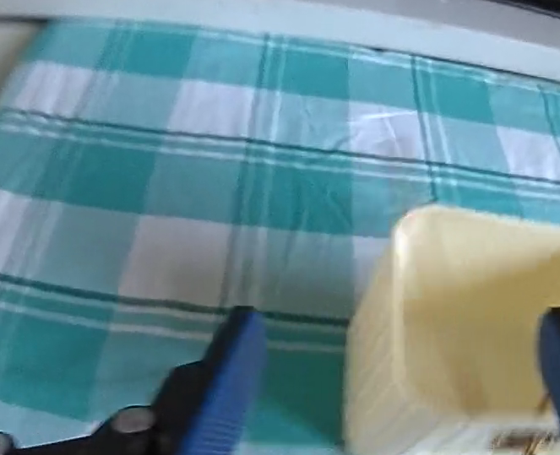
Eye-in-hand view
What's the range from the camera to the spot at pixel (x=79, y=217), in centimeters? It's 41.2cm away.
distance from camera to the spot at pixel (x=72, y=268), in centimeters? The depth is 38.3cm.
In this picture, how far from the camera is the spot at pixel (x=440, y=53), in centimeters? Maybe 59.1cm.
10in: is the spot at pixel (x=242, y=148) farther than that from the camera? yes
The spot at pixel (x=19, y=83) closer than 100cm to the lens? yes
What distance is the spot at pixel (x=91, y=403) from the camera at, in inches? The depth is 12.8in.
